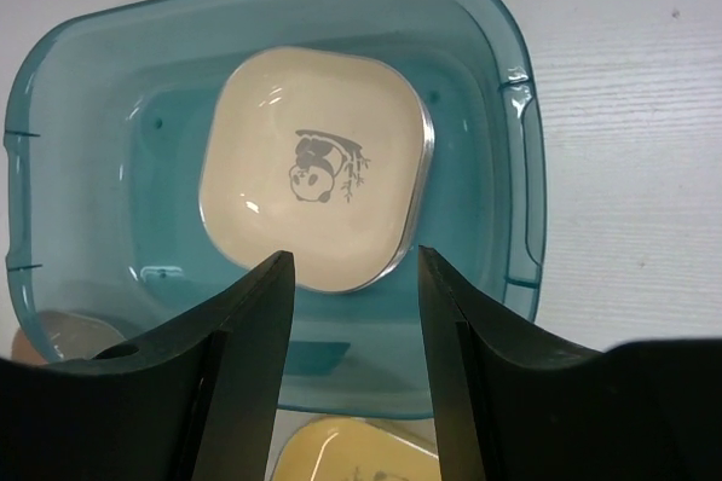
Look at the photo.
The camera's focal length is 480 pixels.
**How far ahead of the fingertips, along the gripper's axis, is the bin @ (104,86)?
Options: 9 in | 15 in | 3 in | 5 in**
9 in

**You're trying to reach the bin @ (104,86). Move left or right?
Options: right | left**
left

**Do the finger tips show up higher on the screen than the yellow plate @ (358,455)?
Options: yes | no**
yes

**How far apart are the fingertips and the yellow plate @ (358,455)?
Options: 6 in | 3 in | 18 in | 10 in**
10 in

